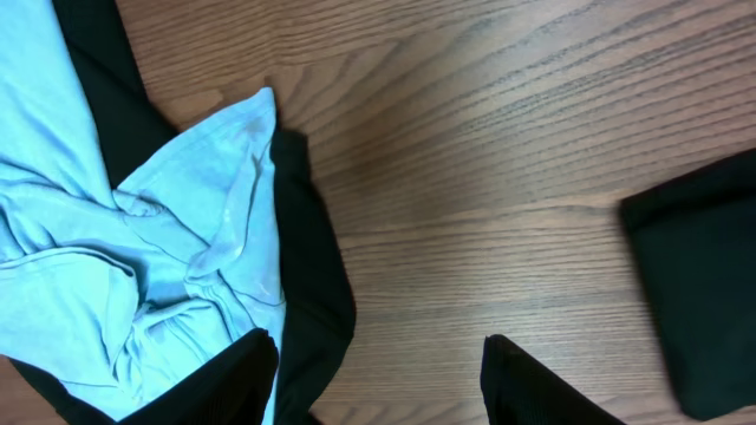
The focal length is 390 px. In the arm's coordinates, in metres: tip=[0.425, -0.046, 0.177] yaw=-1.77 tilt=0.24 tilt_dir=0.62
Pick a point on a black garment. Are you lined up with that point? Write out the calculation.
Black garment: pixel (689, 220)
Going straight down, the gripper lands at: (424, 187)
Offset right in the image ≈ 0.169 m
Offset up in the image ≈ -0.013 m
Image right, in the arm's axes = (cos(yaw), sin(yaw)) = (cos(-1.77), sin(-1.77)) = (-0.198, -0.980)
Image up, in the arm's axes = (-sin(yaw), cos(yaw)) = (0.980, -0.198)
Move = offset right × image right + offset up × image up = 0.169 × (-0.198, -0.980) + (-0.013) × (0.980, -0.198) = (-0.046, -0.163) m
Goal = tip + move = (0.425, -0.046) + (-0.046, -0.163) = (0.379, -0.209) m
Distance to move = √((-0.046)² + (-0.163)²) = 0.169 m
Lined up (within 0.02 m)? 0.169 ≥ 0.02, so no
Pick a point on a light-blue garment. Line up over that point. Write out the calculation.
Light-blue garment: pixel (139, 283)
Going straight down, the gripper lands at: (424, 187)
Offset right in the image ≈ -0.229 m
Offset up in the image ≈ -0.088 m
Image right, in the arm's axes = (cos(yaw), sin(yaw)) = (cos(-1.77), sin(-1.77)) = (-0.198, -0.980)
Image up, in the arm's axes = (-sin(yaw), cos(yaw)) = (0.980, -0.198)
Move = offset right × image right + offset up × image up = -0.229 × (-0.198, -0.980) + (-0.088) × (0.980, -0.198) = (-0.041, 0.242) m
Goal = tip + move = (0.425, -0.046) + (-0.041, 0.242) = (0.384, 0.196) m
Distance to move = √((-0.041)² + 0.242²) = 0.245 m
Already lined up (within 0.02 m)? 0.245 ≥ 0.02, so no
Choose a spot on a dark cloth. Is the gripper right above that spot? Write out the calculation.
Dark cloth: pixel (135, 130)
Going straight down, the gripper lands at: (424, 187)
Offset right in the image ≈ -0.209 m
Offset up in the image ≈ 0.036 m
Image right, in the arm's axes = (cos(yaw), sin(yaw)) = (cos(-1.77), sin(-1.77)) = (-0.198, -0.980)
Image up, in the arm's axes = (-sin(yaw), cos(yaw)) = (0.980, -0.198)
Move = offset right × image right + offset up × image up = -0.209 × (-0.198, -0.980) + 0.036 × (0.980, -0.198) = (0.077, 0.198) m
Goal = tip + move = (0.425, -0.046) + (0.077, 0.198) = (0.502, 0.152) m
Distance to move = √(0.077² + 0.198²) = 0.212 m
Lined up (within 0.02 m)? 0.212 ≥ 0.02, so no
